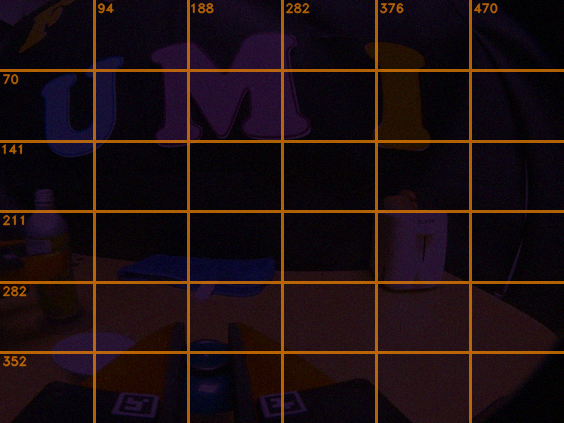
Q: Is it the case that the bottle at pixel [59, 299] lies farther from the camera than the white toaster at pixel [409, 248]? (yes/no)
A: No
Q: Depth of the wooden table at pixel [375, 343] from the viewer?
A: About 0.285 m
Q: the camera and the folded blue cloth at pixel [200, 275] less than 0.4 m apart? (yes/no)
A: No
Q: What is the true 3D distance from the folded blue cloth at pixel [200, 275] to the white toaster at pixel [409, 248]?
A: About 0.440 m
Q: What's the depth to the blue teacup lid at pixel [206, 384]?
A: About 0.087 m
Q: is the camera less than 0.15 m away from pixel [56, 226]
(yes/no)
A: No
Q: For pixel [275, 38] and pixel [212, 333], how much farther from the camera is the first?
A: About 0.194 m
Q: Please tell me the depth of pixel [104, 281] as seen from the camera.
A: About 0.500 m
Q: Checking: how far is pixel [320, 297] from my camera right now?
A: About 0.480 m
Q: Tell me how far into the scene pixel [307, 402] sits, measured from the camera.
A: About 0.062 m
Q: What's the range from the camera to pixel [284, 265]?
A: About 0.667 m
